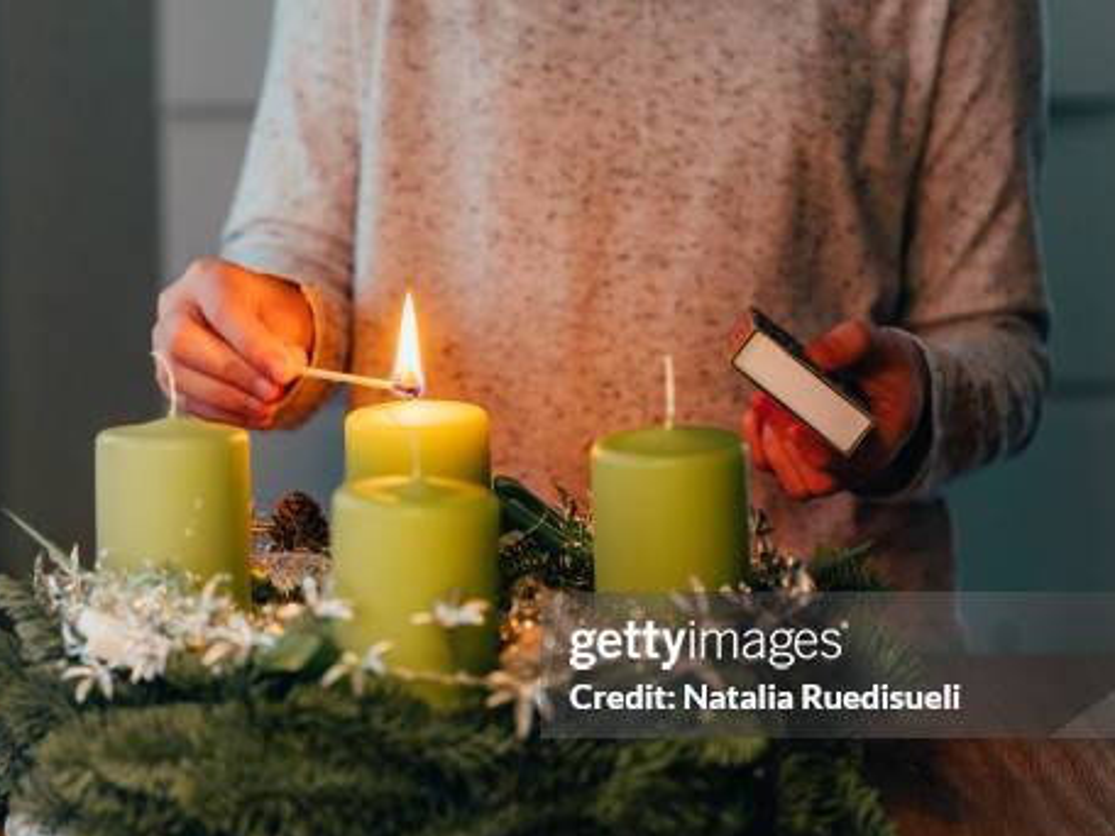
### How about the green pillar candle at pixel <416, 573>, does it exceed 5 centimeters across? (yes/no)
yes

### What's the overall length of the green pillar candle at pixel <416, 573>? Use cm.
10 centimeters

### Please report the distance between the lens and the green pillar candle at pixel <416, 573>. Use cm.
133 centimeters

